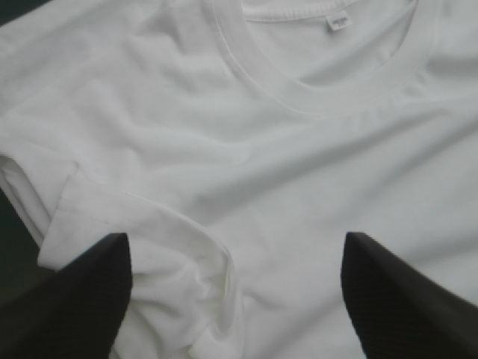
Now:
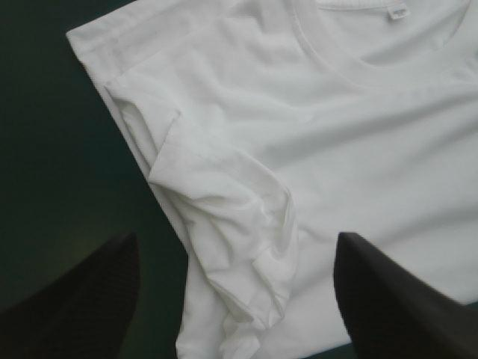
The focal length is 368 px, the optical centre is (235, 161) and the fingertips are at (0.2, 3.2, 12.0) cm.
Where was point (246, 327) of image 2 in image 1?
out of view
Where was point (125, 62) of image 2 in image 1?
[4, 102]
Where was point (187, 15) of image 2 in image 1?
[85, 35]
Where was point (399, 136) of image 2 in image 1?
[350, 168]
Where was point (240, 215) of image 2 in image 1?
[168, 292]
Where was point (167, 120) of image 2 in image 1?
[61, 177]
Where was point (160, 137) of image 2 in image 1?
[52, 201]
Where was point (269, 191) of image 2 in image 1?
[204, 253]
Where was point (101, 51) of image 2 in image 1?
out of view
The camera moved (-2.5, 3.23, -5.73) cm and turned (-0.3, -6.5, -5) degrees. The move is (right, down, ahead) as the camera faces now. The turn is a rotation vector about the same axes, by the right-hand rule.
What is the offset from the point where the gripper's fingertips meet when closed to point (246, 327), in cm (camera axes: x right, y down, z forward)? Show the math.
Match in image 1: out of view, so can't triangulate
Estimated depth ≈ 30.0 cm
Right of the camera ≈ 0.8 cm
Down from the camera ≈ 13.4 cm
From the fingertips = (right, down, depth) - fingertips = (0.8, 13.4, 30.0) - (0.2, 3.2, 12.0) = (0.6, 10.2, 18.0) cm
Would closing now pinch that exact spot? no
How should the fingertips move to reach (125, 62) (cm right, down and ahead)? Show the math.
Match in image 1: (4, 102)
Lens distortion: small
Without the rotation = (4, 102) rotated by (0.3, 6.5, 5) degrees = (64, 87)
Disparity in x = 64 - 125 = -61 px
Pixels from centre = 64 - 235 = -171 px
Depth = (focal length · move right - pixels from centre · move ahead) / disparity = (368 · (-2.5) - (-171) · (-5.73)) / (-61) = (-920 - 979.83) / (-61) = -1899.83 / (-61) = 31.1 cm
Right of the camera = (x - centre x) · depth / focal length = (125 - 235) · 31.1 / 368 = -9.3 cm
Down from the camera = (y - centre y) · depth / focal length = (62 - 161) · 31.1 / 368 = -8.4 cm
From the fingertips = (right, down, depth) - fingertips = (-9.3, -8.4, 31.1) - (0.2, 3.2, 12.0) = (-9.5, -11.6, 19.1) cm
Would closing now pinch that exact spot? no
